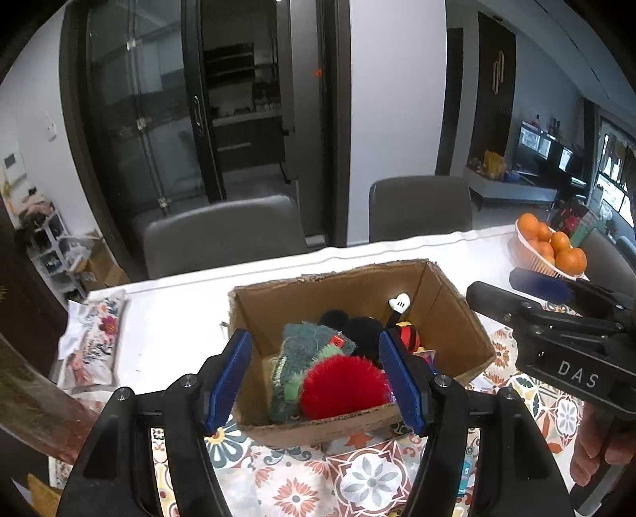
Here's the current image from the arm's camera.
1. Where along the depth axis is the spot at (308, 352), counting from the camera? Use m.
I'd say 0.236 meters.
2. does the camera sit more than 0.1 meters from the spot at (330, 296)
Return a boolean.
true
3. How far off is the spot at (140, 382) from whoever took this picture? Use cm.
I'd estimate 29.5 centimeters.
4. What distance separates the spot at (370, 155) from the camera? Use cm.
The spot at (370, 155) sits about 120.6 centimeters away.
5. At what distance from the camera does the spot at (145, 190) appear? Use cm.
I'd estimate 113.4 centimeters.
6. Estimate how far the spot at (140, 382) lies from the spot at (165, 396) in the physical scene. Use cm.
Estimated: 35.4 centimeters.
